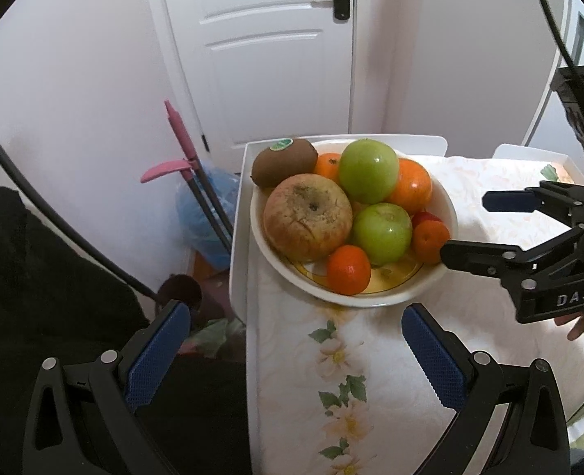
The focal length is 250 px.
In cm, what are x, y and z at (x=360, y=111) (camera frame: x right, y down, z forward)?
(33.6, -62.0, 110.8)

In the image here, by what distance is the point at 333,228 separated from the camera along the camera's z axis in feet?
0.592

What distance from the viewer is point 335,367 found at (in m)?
0.174

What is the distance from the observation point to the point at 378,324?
0.192 m

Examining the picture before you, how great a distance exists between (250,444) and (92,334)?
0.954 feet

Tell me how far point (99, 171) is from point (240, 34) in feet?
2.480

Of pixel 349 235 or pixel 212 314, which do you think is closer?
pixel 349 235

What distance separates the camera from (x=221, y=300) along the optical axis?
0.974 metres

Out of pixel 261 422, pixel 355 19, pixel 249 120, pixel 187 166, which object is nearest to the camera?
pixel 261 422

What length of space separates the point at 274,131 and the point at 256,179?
108.5 cm

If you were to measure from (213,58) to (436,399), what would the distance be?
1213mm

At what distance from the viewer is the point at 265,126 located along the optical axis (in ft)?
3.822

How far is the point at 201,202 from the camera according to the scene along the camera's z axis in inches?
19.68

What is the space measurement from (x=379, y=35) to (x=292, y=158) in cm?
102.7

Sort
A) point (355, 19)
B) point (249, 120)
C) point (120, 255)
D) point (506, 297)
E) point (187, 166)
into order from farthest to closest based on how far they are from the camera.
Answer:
point (249, 120)
point (355, 19)
point (120, 255)
point (187, 166)
point (506, 297)

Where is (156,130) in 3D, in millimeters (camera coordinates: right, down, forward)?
(-530, -412, 816)

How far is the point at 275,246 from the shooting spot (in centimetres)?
19.5

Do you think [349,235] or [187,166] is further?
[187,166]

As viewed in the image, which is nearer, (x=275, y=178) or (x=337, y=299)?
(x=337, y=299)

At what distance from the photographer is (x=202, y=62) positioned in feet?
2.766

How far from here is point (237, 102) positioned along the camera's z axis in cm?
103.8

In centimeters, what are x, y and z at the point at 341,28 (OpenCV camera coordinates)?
(19.9, -84.9, 75.4)

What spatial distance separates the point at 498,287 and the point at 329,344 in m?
0.186
